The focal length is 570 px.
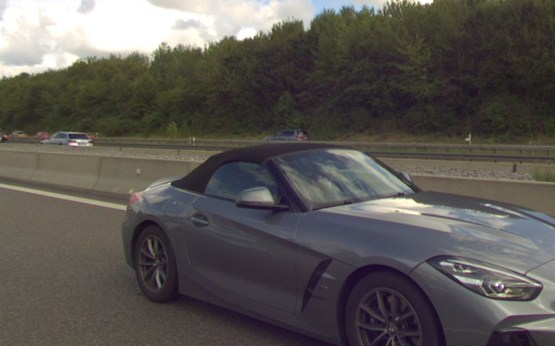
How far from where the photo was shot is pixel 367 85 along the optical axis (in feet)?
194

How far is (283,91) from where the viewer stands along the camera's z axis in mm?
73465

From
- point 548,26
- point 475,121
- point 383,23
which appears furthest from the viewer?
point 383,23

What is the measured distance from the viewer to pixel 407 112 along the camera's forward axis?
184ft

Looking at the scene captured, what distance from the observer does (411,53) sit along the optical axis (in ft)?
171

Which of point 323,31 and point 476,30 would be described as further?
point 323,31

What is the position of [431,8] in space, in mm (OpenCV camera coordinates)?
(15857, -16440, 55511)

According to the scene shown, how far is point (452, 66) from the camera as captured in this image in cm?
5625

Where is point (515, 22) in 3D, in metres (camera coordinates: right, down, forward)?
(21.10, -12.90, 47.25)

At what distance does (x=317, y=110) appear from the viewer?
2591 inches

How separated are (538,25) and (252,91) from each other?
38.5 metres

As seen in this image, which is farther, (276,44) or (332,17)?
(332,17)

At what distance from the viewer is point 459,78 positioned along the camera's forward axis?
2112 inches

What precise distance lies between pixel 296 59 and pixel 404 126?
21065mm

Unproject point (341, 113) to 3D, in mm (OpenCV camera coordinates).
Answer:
(7494, -6623, 63945)

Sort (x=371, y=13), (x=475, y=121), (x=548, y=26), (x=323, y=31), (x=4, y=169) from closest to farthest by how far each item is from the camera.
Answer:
(x=4, y=169), (x=548, y=26), (x=475, y=121), (x=371, y=13), (x=323, y=31)

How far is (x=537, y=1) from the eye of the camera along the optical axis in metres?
46.4

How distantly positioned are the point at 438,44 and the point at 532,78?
36.8 feet

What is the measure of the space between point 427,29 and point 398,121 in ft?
33.2

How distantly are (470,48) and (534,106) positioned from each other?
34.5 ft

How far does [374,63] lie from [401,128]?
25.7 feet

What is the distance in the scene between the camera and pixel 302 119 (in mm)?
67769

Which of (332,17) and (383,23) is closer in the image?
(383,23)
